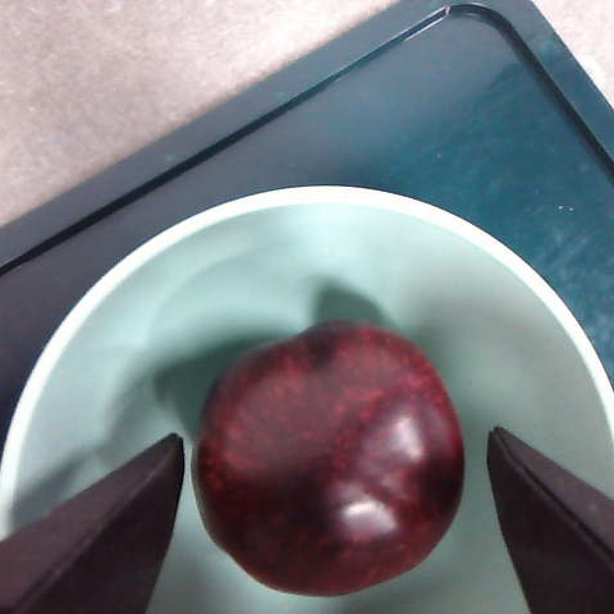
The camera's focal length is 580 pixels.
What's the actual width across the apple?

5.6 centimetres

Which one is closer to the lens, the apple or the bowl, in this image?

the apple

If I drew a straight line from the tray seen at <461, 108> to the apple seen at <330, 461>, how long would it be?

13.2 centimetres

